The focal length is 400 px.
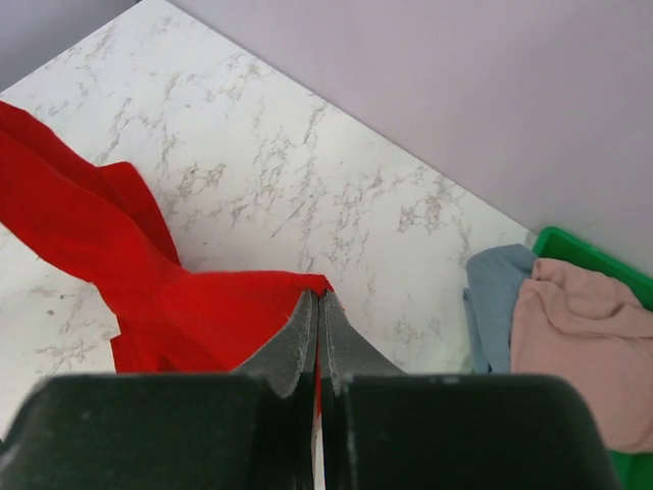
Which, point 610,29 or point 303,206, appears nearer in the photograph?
point 610,29

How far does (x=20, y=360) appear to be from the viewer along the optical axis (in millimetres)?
542

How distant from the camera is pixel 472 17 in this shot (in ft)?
1.483

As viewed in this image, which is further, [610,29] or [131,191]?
[131,191]

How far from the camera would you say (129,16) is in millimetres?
818

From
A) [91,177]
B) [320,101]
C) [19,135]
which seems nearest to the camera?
[19,135]

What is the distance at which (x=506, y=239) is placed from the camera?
0.631 meters

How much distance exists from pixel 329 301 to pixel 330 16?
582 millimetres

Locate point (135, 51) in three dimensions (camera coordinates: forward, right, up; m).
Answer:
(0.779, -0.374, 0.383)

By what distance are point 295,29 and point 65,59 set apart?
46.9 centimetres

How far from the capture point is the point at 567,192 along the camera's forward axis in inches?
21.25

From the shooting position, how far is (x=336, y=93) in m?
0.708

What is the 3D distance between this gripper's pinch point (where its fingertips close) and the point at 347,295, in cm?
44.5

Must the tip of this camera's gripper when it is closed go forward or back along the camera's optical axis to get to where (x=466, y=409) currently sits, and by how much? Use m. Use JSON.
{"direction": "back", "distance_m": 0.117}

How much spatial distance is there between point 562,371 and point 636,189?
23.9 centimetres

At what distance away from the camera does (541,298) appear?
0.497m

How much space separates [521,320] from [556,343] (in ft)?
0.229

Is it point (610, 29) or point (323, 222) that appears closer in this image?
point (610, 29)

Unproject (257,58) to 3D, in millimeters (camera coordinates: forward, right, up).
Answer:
(777, -131, 367)

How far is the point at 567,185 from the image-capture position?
53.2 centimetres

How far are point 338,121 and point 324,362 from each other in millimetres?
681

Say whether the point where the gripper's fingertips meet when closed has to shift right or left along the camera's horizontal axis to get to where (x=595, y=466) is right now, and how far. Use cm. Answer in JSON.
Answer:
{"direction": "right", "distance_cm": 2.2}

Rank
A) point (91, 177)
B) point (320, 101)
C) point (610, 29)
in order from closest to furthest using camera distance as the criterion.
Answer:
point (610, 29)
point (91, 177)
point (320, 101)

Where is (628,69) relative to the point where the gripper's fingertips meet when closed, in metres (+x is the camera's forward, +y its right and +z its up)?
(0.241, 0.302, 0.195)

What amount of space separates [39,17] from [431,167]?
79.4 centimetres

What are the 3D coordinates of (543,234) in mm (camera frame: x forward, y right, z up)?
(570, 315, 17)

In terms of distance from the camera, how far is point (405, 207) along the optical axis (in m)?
0.651
